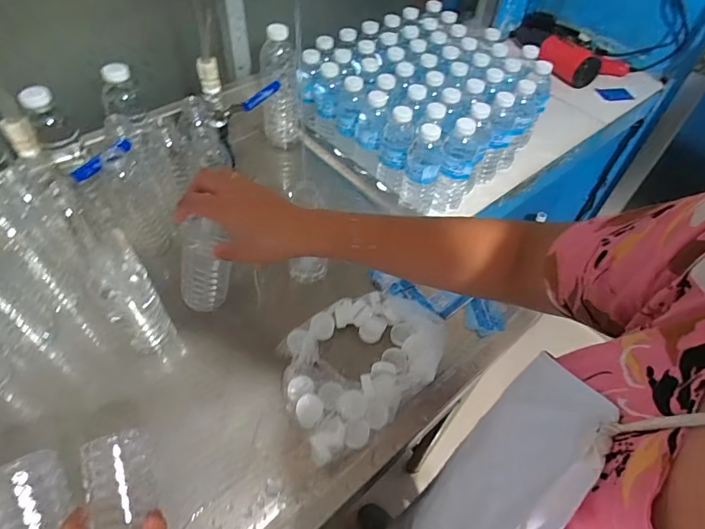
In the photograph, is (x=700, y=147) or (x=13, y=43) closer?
(x=13, y=43)

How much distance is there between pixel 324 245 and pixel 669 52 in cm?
116.7

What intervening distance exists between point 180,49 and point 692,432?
0.812 m

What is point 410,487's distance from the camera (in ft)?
4.144

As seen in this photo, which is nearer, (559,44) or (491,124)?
(491,124)

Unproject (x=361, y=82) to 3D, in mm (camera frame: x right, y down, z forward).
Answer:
(15, -307, 744)

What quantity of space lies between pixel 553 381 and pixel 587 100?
39.61 inches

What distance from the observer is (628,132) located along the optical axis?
1.211m

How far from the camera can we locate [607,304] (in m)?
0.321

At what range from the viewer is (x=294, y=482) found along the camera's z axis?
0.483 metres

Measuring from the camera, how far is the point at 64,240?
573 millimetres

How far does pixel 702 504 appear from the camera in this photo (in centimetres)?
17.4

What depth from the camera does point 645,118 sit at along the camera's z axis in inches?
45.85

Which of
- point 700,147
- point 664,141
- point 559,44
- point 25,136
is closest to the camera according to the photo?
point 25,136

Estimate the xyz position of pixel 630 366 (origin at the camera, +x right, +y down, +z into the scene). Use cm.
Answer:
(15.5, 5.7, 24.7)

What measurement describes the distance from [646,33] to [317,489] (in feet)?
4.240

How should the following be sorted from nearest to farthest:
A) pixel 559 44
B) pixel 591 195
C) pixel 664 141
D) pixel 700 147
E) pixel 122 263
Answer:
pixel 122 263 < pixel 559 44 < pixel 664 141 < pixel 591 195 < pixel 700 147

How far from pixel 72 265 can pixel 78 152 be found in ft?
0.519

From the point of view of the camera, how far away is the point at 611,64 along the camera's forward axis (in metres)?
1.121

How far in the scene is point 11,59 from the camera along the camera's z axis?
72.7 centimetres

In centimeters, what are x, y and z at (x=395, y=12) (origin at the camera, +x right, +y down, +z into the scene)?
(8.9, -52.3, 91.7)

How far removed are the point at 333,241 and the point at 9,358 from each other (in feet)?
1.473

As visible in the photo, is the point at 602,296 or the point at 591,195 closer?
the point at 602,296
